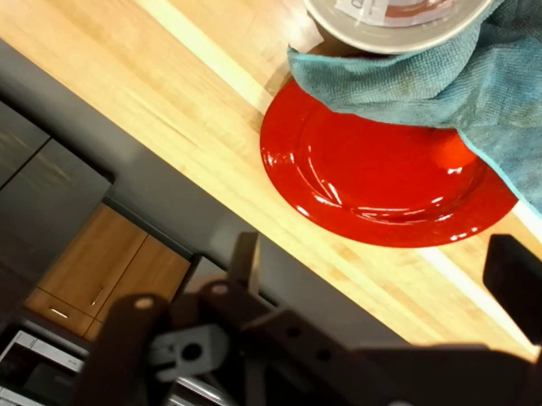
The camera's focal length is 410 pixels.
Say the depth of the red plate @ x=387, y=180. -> roughly 44.3 centimetres
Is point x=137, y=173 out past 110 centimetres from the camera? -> yes
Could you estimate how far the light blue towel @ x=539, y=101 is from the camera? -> roughly 26.7 centimetres
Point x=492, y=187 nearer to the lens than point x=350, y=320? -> yes
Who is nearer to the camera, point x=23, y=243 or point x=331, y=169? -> point x=331, y=169
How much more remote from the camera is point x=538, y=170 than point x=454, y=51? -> roughly 8.6 centimetres
